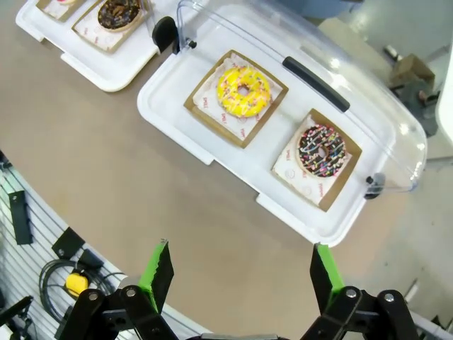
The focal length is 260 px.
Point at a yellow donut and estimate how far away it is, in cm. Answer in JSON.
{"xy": [245, 79], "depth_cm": 42.6}
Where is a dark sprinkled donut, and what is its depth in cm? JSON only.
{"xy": [318, 137], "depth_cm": 42.6}
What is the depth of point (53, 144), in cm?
43.0
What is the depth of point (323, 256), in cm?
11.6
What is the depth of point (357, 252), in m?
0.48
